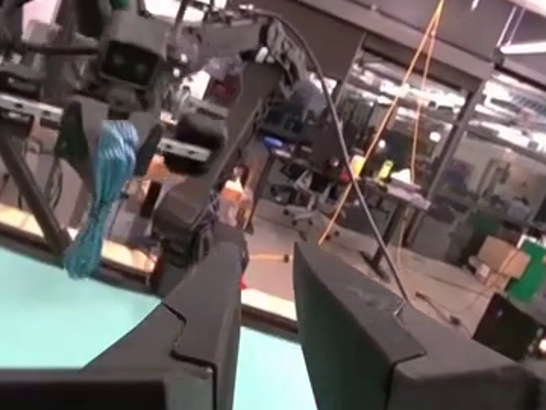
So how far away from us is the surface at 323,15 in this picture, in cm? That's 446.4 centimetres.
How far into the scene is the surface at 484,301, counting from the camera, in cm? The surface at 484,301 sits about 485.4 centimetres away.
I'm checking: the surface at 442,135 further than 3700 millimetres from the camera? Yes.
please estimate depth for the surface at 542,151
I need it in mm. 5028 millimetres or so.
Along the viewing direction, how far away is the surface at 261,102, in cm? Depth: 67.2 centimetres.
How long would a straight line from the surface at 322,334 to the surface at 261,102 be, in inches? They're about 23.9 inches apart.
